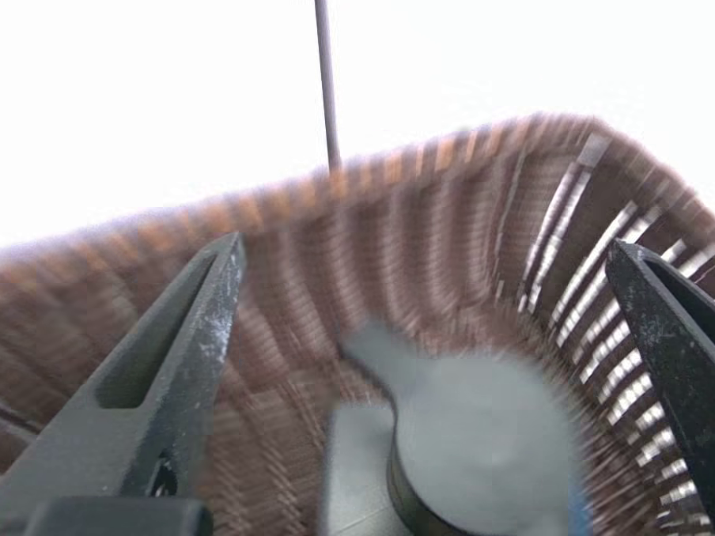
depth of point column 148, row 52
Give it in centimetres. It's about 13.7 cm away.
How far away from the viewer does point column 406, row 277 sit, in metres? Its depth is about 0.226 m.
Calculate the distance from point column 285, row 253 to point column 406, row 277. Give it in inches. Looks like 2.4 in.
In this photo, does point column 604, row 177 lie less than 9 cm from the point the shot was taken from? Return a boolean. false
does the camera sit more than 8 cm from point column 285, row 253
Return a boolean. true
